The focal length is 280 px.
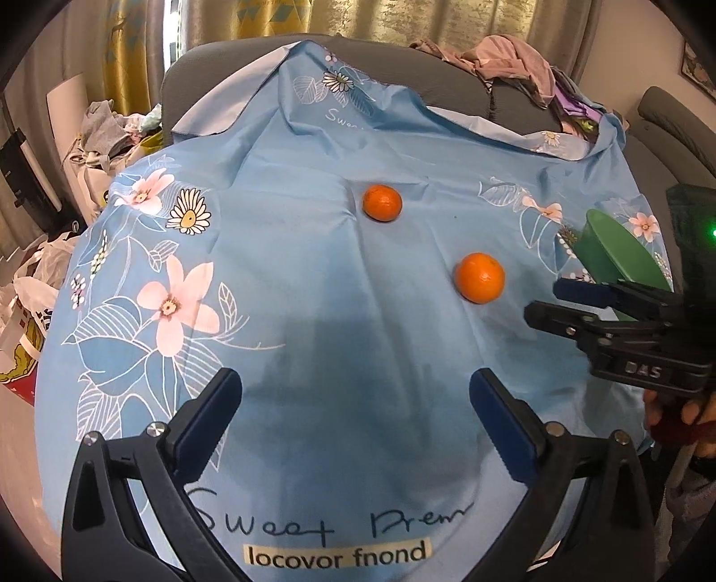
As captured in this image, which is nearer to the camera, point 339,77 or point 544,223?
point 544,223

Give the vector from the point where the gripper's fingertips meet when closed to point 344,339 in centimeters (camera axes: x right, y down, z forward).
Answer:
(-1.0, -0.2, 5.9)

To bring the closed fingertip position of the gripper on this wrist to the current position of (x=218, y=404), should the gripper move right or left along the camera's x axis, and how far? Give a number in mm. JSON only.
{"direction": "left", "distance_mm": 51}

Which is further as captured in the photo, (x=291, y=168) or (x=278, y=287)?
(x=291, y=168)

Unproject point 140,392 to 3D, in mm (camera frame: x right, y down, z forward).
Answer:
(-154, 70, 138)

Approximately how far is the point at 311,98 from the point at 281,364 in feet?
1.603

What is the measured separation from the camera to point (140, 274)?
0.195 metres

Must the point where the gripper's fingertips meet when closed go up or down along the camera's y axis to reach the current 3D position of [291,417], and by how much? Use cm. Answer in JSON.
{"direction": "down", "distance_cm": 4.3}

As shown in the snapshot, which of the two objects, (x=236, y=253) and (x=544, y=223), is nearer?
(x=236, y=253)

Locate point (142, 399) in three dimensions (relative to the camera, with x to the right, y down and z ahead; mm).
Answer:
(-151, 74, 136)

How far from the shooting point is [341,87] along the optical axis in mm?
437

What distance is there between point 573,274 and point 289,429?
1.113ft

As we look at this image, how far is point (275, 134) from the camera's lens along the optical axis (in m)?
0.388

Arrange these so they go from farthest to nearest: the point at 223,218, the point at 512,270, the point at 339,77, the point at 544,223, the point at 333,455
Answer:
the point at 339,77, the point at 544,223, the point at 512,270, the point at 223,218, the point at 333,455

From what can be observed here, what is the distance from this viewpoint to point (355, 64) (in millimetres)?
412

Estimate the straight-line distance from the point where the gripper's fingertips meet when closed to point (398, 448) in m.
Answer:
0.067

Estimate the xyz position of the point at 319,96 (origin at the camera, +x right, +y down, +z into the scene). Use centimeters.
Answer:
(-7.7, -38.1, 43.3)

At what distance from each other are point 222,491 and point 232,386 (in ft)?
0.283

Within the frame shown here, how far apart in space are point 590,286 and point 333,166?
12.47 inches

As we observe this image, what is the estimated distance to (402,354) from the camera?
195 mm

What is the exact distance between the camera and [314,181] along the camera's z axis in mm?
273

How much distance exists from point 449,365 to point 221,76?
0.612 metres

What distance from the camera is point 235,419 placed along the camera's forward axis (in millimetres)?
147

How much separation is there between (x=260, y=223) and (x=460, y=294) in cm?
20.1

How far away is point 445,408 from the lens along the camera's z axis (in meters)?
0.171

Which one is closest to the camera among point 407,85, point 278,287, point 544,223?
point 278,287

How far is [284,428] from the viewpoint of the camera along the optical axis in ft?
0.492
